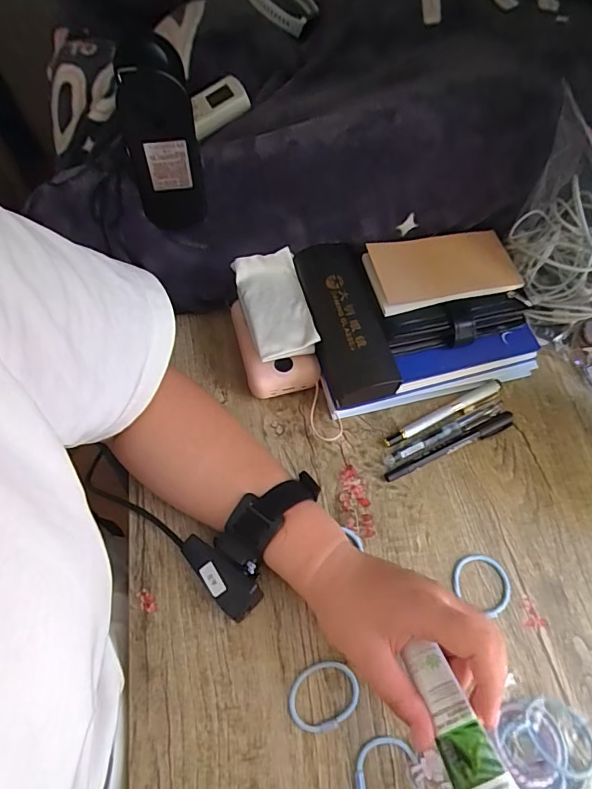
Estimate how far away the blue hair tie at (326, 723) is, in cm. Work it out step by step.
Edges: (323, 661), (323, 733)
Physical span across the line of sight ≈ 5.4 cm
Span in pixels = 733 − 661 = 72 px
Focal length ≈ 470 px
Depth = focal length × physical span ÷ span in pixels = 470 × 5.4 ÷ 72 = 35.2 cm
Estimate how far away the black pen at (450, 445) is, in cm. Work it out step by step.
Edges: (383, 478), (513, 416)
Physical span across the line of sight ≈ 13.4 cm
Span in pixels = √((513 − 383)² + (478 − 416)²) = 144 px
Depth = focal length × physical span ÷ span in pixels = 470 × 13.4 ÷ 144 = 43.7 cm
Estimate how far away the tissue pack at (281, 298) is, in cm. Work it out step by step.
Edges: (256, 255), (290, 358)
Physical span across the line of sight ≈ 10.2 cm
Span in pixels = √((290 − 256)² + (358 − 255)²) = 108 px
Depth = focal length × physical span ÷ span in pixels = 470 × 10.2 ÷ 108 = 44.4 cm
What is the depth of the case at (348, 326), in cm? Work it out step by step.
Edges: (322, 245), (369, 404)
Physical span across the line of sight ≈ 15.4 cm
Span in pixels = √((369 − 322)² + (404 − 245)²) = 166 px
Depth = focal length × physical span ÷ span in pixels = 470 × 15.4 ÷ 166 = 43.6 cm
